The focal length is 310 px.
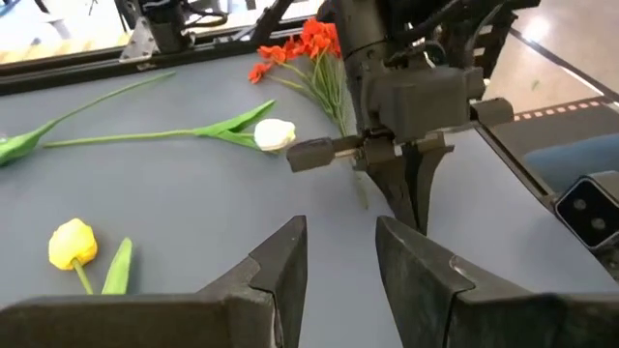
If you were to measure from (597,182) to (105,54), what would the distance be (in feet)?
2.20

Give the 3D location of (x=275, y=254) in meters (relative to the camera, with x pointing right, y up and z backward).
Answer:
(-0.009, -0.019, -0.075)

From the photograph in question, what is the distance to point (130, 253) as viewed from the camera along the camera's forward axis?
26.9 cm

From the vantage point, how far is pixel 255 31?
505 millimetres

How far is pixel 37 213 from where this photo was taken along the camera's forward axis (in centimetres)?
31.9

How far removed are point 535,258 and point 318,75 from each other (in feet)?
1.01

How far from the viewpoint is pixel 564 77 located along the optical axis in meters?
1.77

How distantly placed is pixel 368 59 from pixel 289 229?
0.19m

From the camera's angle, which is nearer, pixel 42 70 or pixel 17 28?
pixel 42 70

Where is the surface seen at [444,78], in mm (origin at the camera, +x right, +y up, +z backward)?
(79, 59, -187)

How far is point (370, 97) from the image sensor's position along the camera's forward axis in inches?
9.58

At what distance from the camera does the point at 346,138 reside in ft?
0.87

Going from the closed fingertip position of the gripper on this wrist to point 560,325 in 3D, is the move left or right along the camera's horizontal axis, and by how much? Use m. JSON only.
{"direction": "right", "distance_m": 0.019}

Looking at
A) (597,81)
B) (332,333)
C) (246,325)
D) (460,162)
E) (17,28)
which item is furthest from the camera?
(17,28)

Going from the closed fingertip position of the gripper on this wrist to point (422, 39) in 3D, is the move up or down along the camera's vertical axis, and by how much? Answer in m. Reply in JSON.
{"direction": "up", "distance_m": 0.122}

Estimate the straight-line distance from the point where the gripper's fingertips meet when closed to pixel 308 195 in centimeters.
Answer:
19.6

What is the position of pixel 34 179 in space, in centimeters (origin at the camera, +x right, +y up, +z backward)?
(-31.9, -0.2, -35.4)

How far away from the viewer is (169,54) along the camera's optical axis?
497mm

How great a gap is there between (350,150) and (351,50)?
0.08 meters

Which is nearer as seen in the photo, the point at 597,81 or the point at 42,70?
the point at 42,70

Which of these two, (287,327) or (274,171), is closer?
(287,327)

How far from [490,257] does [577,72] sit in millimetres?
2170

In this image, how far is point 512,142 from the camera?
0.33 meters

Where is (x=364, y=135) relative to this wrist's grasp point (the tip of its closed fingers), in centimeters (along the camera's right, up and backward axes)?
(3.3, 5.4, -15.2)

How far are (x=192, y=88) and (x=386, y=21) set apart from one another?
321 mm

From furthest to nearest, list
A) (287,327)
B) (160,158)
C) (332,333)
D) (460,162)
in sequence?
(160,158) → (460,162) → (332,333) → (287,327)

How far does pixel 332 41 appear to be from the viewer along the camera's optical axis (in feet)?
1.40
